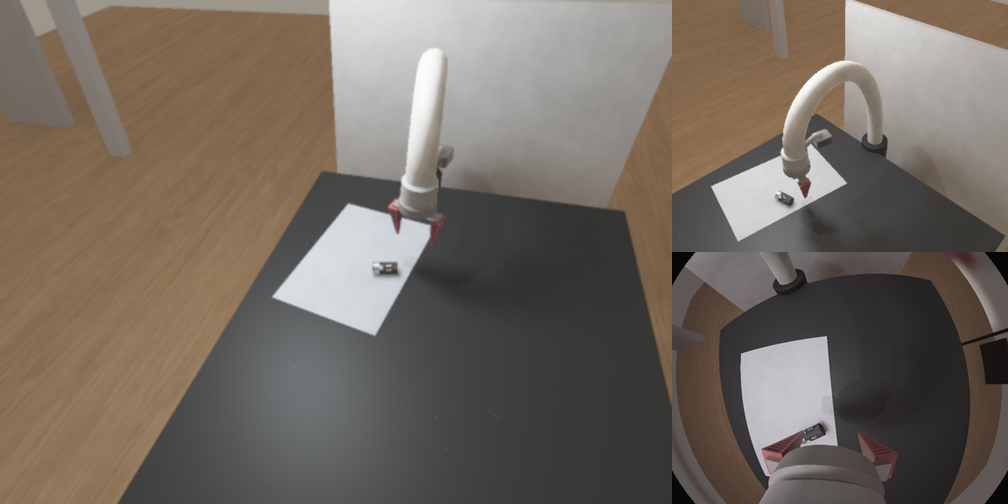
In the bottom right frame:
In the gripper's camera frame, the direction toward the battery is down.
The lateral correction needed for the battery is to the left.
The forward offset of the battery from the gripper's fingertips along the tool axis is 0.056 meters.
